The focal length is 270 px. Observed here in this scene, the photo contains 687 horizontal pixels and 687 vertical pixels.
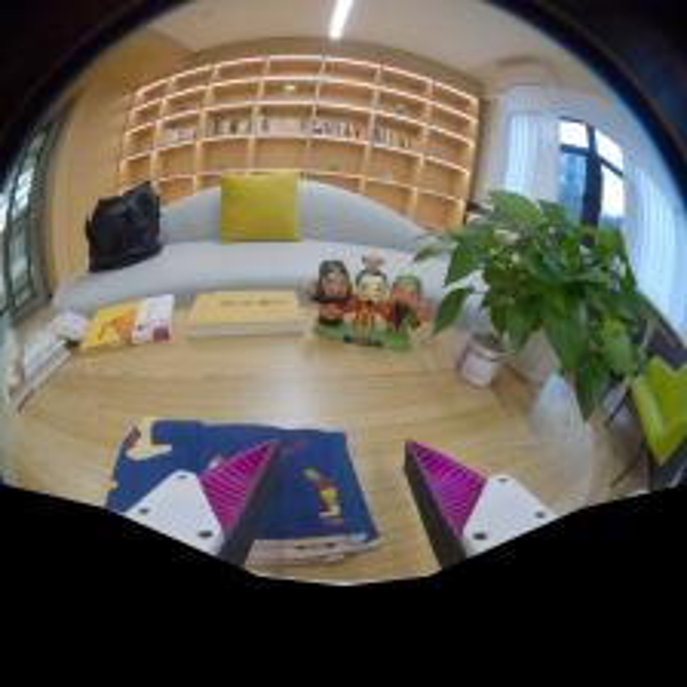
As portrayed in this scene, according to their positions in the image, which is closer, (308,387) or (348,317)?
(308,387)

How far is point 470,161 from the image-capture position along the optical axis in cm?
222.1

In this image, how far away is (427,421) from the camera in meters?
0.331

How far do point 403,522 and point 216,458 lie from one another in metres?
0.192

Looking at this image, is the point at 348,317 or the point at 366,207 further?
the point at 366,207

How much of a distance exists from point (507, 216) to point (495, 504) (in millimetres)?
344

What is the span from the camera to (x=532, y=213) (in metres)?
0.248

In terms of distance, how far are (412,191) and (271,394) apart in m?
2.855

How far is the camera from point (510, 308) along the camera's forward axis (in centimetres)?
34.3

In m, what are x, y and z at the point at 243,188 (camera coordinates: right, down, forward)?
(-0.475, -0.730, 1.057)

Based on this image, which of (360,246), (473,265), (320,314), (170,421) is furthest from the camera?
(360,246)

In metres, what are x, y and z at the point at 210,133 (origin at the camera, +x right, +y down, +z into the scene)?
(-1.343, -2.099, 1.773)

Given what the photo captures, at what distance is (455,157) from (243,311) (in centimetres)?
322.4

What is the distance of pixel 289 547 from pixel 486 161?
3383 mm

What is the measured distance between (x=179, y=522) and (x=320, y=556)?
0.550 feet

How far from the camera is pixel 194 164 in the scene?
1.854 meters

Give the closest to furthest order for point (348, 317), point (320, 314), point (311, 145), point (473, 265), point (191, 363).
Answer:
point (473, 265), point (191, 363), point (320, 314), point (348, 317), point (311, 145)

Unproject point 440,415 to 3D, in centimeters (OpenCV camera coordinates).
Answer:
(13.2, 10.0, 34.2)

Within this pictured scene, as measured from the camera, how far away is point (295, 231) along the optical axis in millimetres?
1220

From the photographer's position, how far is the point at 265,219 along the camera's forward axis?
1.135 m

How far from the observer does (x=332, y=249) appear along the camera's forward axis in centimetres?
118.5

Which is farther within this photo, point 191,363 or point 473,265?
point 191,363

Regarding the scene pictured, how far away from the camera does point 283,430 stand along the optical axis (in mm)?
277
